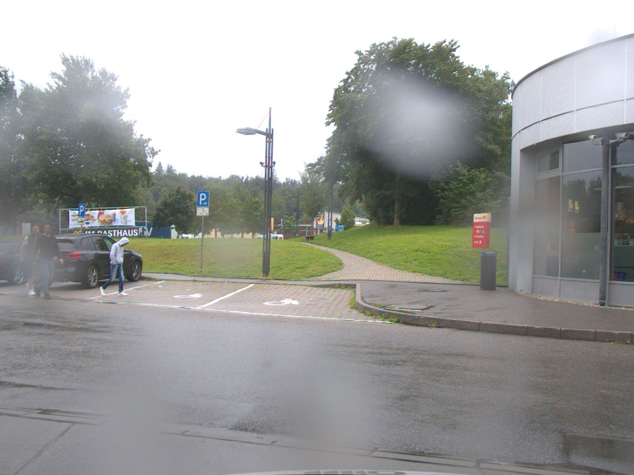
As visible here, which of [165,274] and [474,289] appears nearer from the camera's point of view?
[474,289]

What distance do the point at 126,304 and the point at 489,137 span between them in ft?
105

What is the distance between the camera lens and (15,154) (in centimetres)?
5189

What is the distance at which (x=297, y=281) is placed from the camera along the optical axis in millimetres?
21191

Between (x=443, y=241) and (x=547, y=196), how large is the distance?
14249 mm

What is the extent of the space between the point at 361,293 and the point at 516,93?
7099 mm

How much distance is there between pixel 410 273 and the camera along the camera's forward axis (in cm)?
2237

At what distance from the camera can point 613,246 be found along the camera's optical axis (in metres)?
13.8

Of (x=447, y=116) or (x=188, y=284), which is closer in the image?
(x=188, y=284)

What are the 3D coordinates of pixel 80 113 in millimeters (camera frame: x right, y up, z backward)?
(-19816, 9909, -53632)

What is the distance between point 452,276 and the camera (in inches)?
831

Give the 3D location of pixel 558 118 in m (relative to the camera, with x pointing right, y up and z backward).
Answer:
(5.68, 2.68, -15.02)

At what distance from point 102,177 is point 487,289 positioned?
129 ft

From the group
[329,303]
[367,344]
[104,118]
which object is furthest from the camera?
[104,118]

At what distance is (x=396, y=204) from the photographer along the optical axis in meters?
46.6

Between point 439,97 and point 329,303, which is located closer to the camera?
point 329,303

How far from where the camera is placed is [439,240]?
31.0 meters

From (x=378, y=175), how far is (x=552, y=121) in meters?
39.0

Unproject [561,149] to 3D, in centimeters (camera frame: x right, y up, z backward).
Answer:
(595, 204, -1551)

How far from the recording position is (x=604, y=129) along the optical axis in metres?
14.0

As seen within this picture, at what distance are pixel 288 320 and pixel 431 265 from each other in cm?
1471

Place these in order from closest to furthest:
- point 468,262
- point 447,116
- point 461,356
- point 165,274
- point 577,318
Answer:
point 461,356
point 577,318
point 165,274
point 468,262
point 447,116

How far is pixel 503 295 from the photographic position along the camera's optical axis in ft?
51.2
